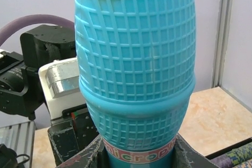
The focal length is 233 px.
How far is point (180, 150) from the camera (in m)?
0.108
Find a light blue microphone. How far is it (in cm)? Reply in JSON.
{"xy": [135, 53], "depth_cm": 6.8}
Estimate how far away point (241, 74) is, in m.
0.840
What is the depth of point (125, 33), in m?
0.065
